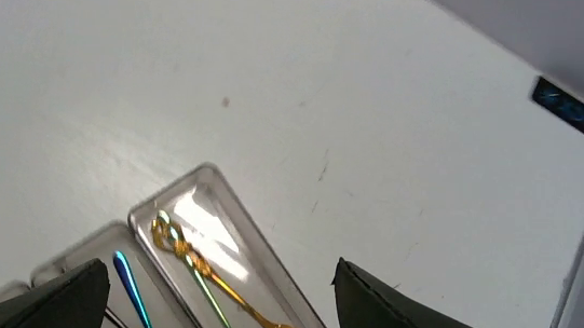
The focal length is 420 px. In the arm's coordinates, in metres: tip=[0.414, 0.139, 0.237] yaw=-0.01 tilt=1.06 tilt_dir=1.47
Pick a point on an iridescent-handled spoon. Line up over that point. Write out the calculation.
Iridescent-handled spoon: pixel (144, 326)
Spot straight below the gripper: (189, 284)
Gap right in the picture ≈ -0.038 m
Gap up in the picture ≈ -0.035 m
Picture right, in the arm's axes = (cos(yaw), sin(yaw)) = (cos(-0.01), sin(-0.01)) = (1.000, -0.010)
Picture up, in the arm's axes = (-sin(yaw), cos(yaw)) = (0.010, 1.000)
Move = gap right × picture right + gap up × picture up = -0.038 × (1.000, -0.010) + (-0.035) × (0.010, 1.000) = (-0.038, -0.035) m
New position = tip + move = (0.414, 0.139) + (-0.038, -0.035) = (0.376, 0.104) m
Distance to move = √((-0.038)² + (-0.035)²) = 0.052 m
Lined up before moving (within 0.02 m)? 0.052 ≥ 0.02, so no
